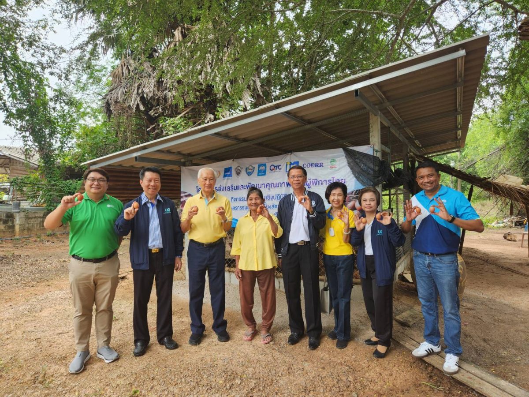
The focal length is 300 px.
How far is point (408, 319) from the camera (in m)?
3.89
